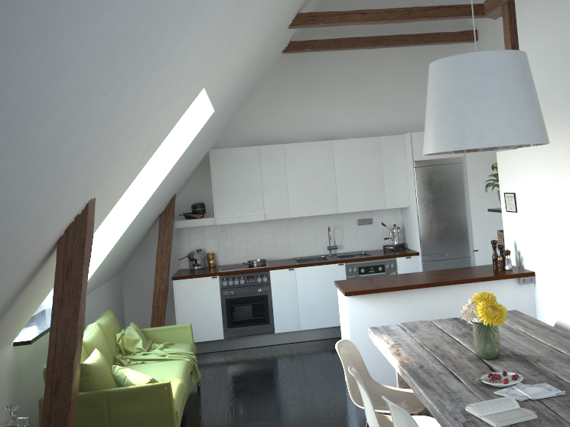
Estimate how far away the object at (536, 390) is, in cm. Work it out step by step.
Edge pixels: (514, 387), (565, 392)
True span ≈ 24.0 cm
Span in pixels = sqrt((565 - 514)^2 + (392 - 387)^2) = 51 px
Focal length ≈ 680 px
Distance from the camera = focal length * true span / span in pixels = 680 * 24.0 / 51 = 320.0 cm
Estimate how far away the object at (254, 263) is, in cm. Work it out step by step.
Edge pixels: (242, 263), (266, 261)
True span ≈ 29.5 cm
Span in pixels = sqrt((266 - 242)^2 + (263 - 261)^2) = 24 px
Distance from the camera = focal length * true span / span in pixels = 680 * 29.5 / 24 = 835.8 cm
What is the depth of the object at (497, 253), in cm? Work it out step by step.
Edge pixels: (495, 239), (497, 271)
True span ≈ 28.9 cm
Span in pixels = sqrt((497 - 495)^2 + (271 - 239)^2) = 32 px
Distance from the camera = focal length * true span / span in pixels = 680 * 28.9 / 32 = 614.1 cm
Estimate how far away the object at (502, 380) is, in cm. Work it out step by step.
Edge pixels: (482, 382), (523, 376)
True span ≈ 20.1 cm
Span in pixels = sqrt((523 - 482)^2 + (382 - 376)^2) = 41 px
Distance from the camera = focal length * true span / span in pixels = 680 * 20.1 / 41 = 333.4 cm
